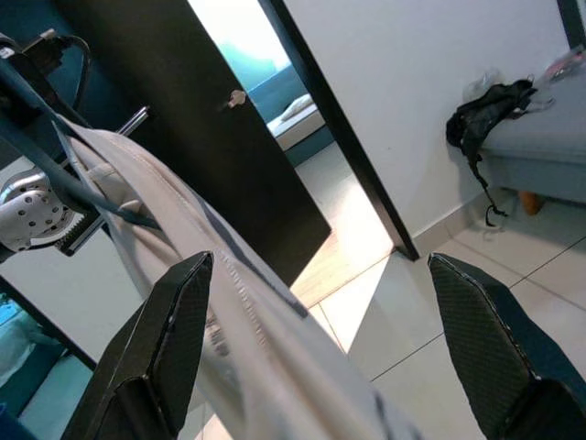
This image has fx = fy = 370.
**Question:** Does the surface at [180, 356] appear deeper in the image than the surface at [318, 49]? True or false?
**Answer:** False

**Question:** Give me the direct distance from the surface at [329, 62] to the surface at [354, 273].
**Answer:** About 0.711 m

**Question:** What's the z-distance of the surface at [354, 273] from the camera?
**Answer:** About 1.331 m

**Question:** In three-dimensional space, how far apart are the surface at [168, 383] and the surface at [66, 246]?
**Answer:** About 0.341 m

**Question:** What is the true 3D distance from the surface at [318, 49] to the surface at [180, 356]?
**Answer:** About 1.103 m

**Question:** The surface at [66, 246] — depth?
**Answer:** About 0.355 m

